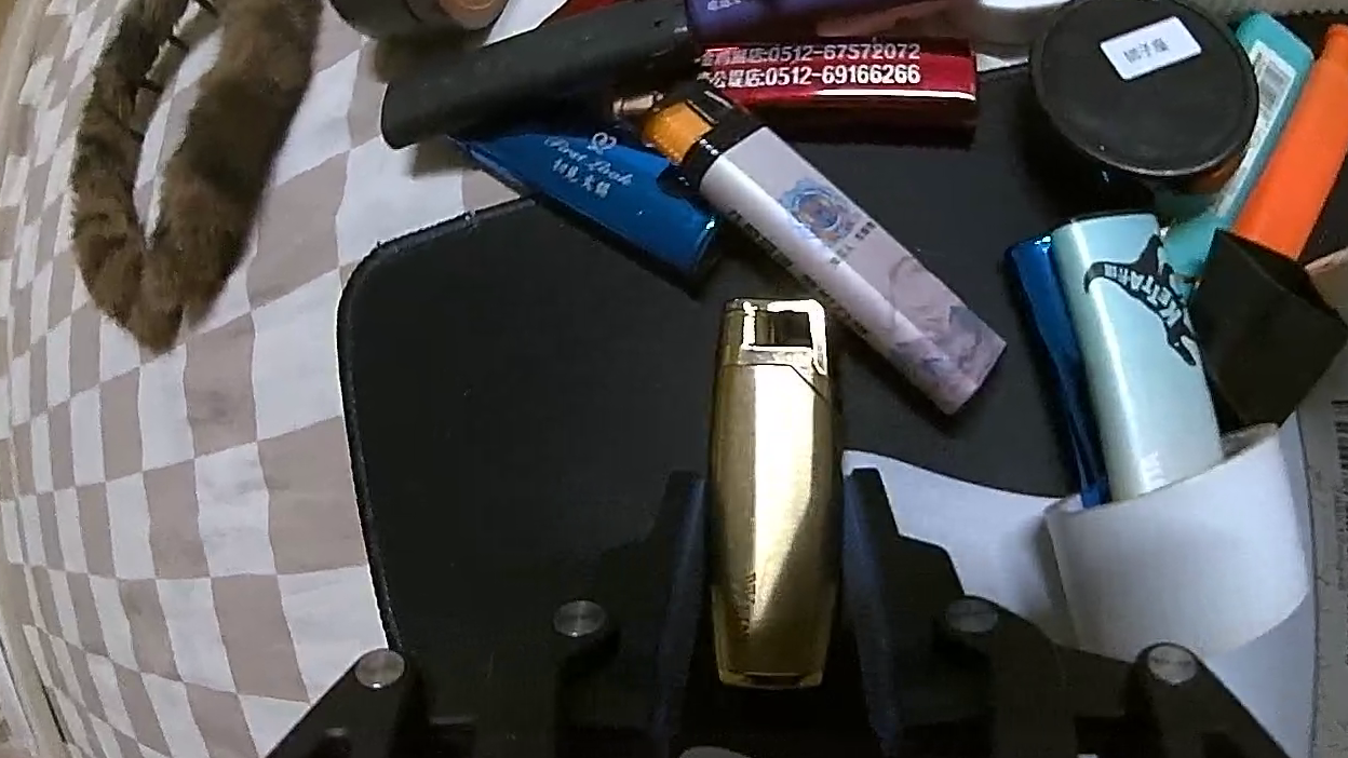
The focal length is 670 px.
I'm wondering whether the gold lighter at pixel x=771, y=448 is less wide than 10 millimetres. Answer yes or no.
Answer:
no
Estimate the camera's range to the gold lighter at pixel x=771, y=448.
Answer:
110 millimetres
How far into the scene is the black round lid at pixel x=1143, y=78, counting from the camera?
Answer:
105 millimetres
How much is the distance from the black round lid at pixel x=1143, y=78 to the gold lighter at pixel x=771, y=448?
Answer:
97 millimetres
